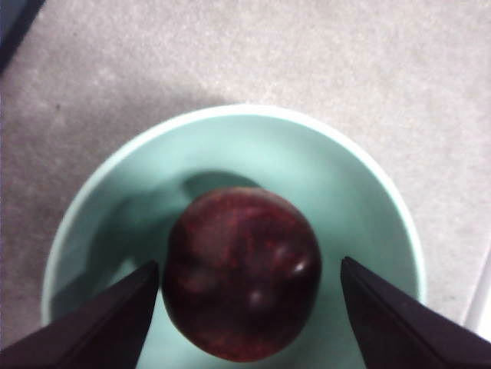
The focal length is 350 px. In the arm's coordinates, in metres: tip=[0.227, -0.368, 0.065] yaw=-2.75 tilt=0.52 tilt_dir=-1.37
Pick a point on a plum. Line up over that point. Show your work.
Plum: pixel (242, 285)
Where the gripper would land: (254, 268)
Gap right in the image ≈ -0.006 m
Gap up in the image ≈ -0.003 m
Image right, in the arm's axes = (cos(yaw), sin(yaw)) = (cos(-2.75), sin(-2.75)) = (-0.924, -0.382)
Image up, in the arm's axes = (-sin(yaw), cos(yaw)) = (0.382, -0.924)
Move = gap right * image right + gap up * image up = -0.006 * (-0.924, -0.382) + (-0.003) * (0.382, -0.924) = (0.004, 0.005) m
New position = tip + move = (0.227, -0.368) + (0.004, 0.005) = (0.231, -0.363) m
Length of the move = sqrt(0.004^2 + 0.005^2) = 0.006 m
Lined up before the move (within 0.02 m)? 0.006 < 0.02, so yes
